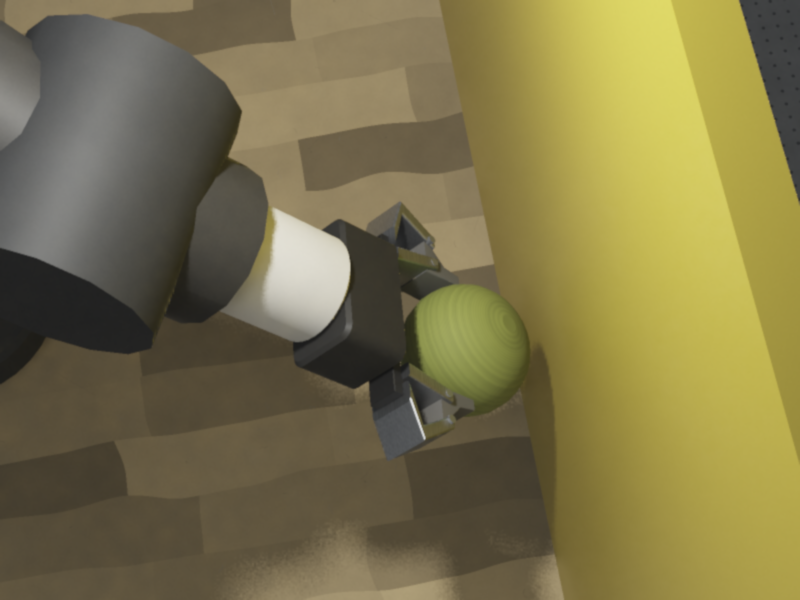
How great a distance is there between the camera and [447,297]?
80.9 centimetres

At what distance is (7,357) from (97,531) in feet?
0.409

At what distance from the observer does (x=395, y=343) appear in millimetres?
760

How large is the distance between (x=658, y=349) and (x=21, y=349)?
54.7 centimetres

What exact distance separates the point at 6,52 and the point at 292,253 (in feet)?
0.522

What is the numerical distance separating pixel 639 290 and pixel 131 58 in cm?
23.8

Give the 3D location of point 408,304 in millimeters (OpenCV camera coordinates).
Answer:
(6, 3, 1030)

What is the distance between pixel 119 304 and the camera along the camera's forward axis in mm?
640

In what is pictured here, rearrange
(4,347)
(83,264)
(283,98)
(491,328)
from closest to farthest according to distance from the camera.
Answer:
(83,264) < (491,328) < (4,347) < (283,98)

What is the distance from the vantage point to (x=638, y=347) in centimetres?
59.8

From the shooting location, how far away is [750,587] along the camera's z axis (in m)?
0.483

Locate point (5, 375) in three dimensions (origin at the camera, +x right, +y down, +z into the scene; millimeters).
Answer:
(-255, 49, 1003)

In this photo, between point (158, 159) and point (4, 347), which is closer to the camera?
point (158, 159)

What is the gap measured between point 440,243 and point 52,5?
0.339m

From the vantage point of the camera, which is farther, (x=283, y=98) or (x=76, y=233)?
(x=283, y=98)

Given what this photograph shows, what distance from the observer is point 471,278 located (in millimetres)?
1037

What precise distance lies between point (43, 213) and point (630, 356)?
9.56 inches

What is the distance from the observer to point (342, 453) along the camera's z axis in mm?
991

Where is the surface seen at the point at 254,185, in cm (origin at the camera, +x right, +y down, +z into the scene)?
(-6.7, -5.2, 70.9)

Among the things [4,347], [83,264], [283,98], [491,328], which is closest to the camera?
[83,264]

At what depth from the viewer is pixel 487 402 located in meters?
0.808

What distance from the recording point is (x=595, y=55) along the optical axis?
1.940ft

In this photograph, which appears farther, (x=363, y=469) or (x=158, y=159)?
(x=363, y=469)
